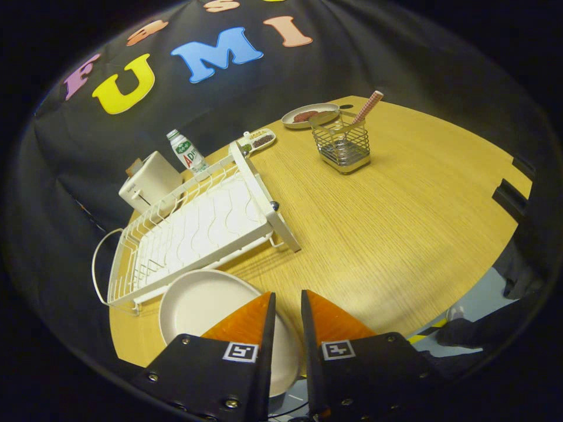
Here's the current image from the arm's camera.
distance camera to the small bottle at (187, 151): 0.459 m
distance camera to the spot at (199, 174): 0.369 m
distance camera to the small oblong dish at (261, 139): 0.549 m
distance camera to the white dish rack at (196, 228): 0.372 m
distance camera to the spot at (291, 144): 0.483 m
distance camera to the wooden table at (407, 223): 0.209 m
